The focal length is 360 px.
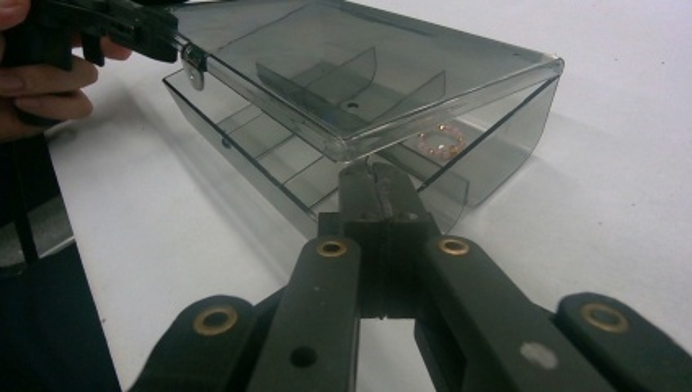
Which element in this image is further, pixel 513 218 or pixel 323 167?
pixel 323 167

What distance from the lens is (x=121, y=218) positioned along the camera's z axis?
207 millimetres

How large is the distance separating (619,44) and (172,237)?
0.302 metres

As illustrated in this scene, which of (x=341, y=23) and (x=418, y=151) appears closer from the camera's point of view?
(x=418, y=151)

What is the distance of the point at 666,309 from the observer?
0.404 ft

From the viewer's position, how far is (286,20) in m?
0.230

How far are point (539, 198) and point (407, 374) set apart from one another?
0.327 feet

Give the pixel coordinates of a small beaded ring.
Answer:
(441, 141)

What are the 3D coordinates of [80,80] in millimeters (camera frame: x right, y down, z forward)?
(-188, -82, 250)

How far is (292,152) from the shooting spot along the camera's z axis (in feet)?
0.706

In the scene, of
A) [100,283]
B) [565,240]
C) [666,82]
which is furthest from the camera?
[666,82]

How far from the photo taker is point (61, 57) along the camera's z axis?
226 millimetres

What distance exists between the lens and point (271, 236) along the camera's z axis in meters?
0.177

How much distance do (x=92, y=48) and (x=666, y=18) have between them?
1.279 feet

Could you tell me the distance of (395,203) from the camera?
3.48 inches

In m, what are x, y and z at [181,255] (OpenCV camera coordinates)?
(-0.083, 0.030, 0.179)

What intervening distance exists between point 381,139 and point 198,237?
119 mm

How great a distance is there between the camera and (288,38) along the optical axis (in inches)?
8.17
